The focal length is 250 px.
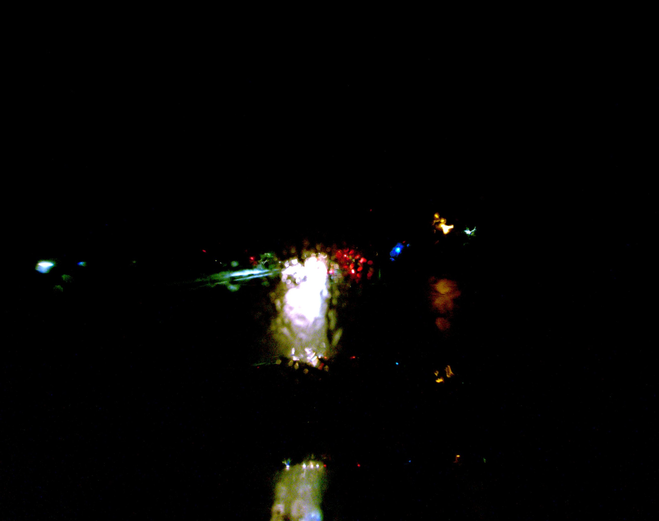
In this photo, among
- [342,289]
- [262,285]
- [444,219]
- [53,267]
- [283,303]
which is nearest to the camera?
[283,303]

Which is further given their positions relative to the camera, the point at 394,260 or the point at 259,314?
the point at 394,260

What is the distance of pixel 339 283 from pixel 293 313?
529 cm

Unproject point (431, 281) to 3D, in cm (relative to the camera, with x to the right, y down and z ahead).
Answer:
(676, 155, 1707)

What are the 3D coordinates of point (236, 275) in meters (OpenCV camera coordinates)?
(-8.14, 1.36, 20.60)

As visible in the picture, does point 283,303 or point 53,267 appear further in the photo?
point 53,267

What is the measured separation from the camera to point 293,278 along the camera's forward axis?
2119 centimetres

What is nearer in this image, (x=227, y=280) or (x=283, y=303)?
(x=283, y=303)

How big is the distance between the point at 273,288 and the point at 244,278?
27.9 feet

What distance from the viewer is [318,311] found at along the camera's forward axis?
7.40 meters

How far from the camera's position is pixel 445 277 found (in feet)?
69.0

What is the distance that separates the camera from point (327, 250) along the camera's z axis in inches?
492

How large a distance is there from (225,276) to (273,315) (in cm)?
1324

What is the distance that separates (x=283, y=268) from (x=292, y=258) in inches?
46.3

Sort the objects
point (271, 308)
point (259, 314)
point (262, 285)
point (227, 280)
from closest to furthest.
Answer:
point (259, 314) < point (271, 308) < point (262, 285) < point (227, 280)

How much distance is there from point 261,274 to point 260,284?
1111 cm

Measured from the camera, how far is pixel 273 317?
6.67m

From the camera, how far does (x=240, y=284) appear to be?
1589cm

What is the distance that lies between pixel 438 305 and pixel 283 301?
18.1 ft

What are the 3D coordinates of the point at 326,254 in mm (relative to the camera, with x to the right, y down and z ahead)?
(-399, -219, 12460)

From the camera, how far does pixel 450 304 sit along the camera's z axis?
8040 millimetres

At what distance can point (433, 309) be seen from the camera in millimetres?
7213

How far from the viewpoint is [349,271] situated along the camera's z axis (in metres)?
12.5
